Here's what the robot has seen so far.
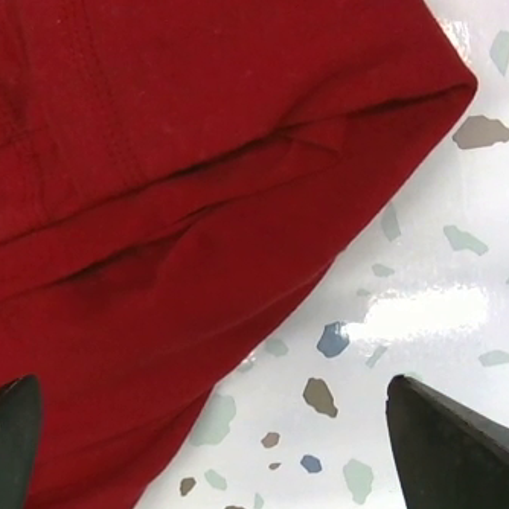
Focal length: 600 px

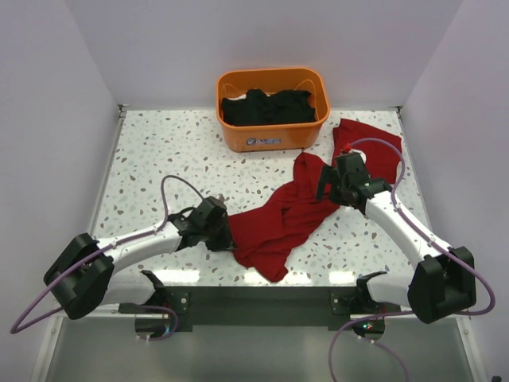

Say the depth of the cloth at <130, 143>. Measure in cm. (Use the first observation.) 19.6 centimetres.
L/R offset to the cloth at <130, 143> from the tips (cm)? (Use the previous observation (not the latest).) Left by 2.7 centimetres.
